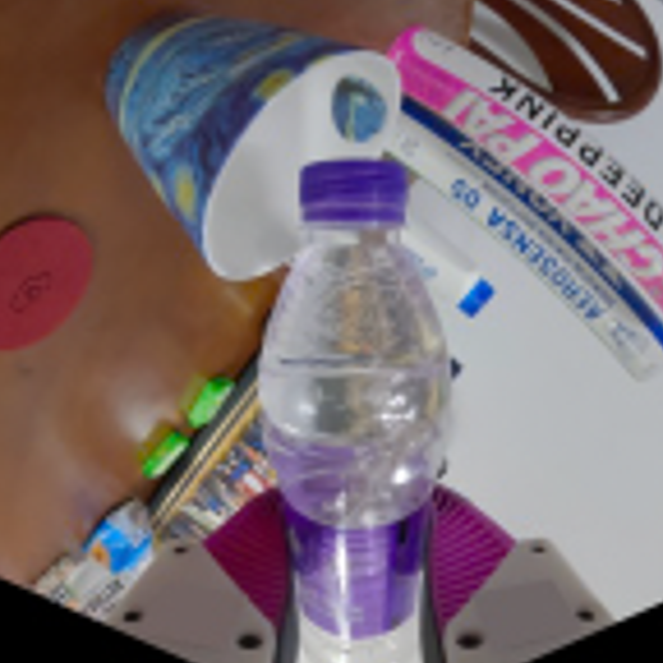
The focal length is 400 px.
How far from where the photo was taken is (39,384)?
22.9 cm

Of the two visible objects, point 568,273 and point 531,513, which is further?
point 531,513

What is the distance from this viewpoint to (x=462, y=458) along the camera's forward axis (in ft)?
2.088

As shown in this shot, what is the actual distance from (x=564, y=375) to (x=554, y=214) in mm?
365

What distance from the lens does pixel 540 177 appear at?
263mm

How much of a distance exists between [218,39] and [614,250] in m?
0.304

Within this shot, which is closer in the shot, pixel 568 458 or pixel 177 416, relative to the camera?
pixel 177 416

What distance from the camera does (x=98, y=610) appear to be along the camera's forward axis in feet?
1.683

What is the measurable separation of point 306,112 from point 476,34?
579 mm

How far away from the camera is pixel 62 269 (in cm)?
18.8

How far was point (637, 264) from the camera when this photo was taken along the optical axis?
24.3 cm

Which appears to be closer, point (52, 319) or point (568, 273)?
point (52, 319)

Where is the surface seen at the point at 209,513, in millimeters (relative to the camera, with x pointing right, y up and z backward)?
(-233, -338, -674)

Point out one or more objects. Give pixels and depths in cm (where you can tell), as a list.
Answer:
- cup [204,103]: 9.2 cm
- water bottle [352,393]

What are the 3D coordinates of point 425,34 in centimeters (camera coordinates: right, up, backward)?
(7.4, 24.9, -26.1)

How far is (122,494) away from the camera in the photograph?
540mm

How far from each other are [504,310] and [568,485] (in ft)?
1.131

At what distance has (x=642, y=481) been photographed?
0.549m
